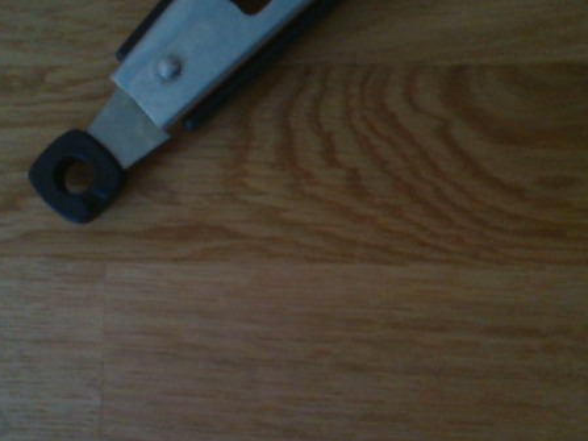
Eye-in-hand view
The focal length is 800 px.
> is the camera less than 50 cm away from the spot at pixel (130, 30)
yes
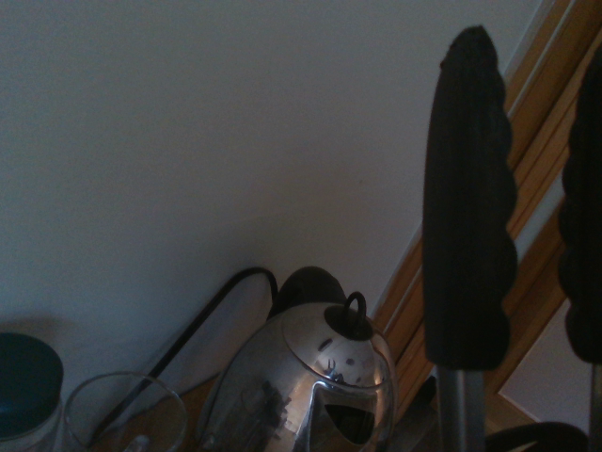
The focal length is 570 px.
> is the camera less than 50 cm away from the spot at pixel (160, 40)
yes
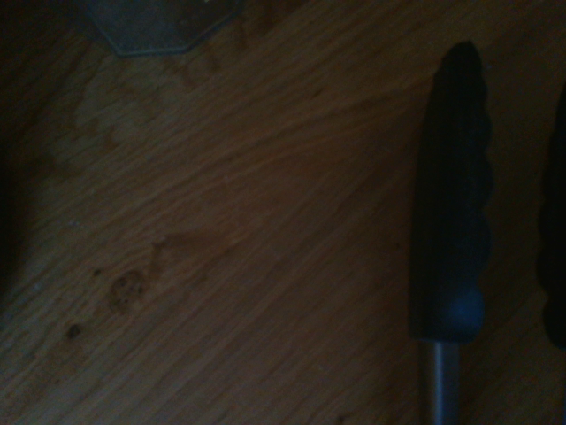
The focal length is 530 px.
> is the camera less than 20 cm away from the spot at pixel (95, 205)
yes
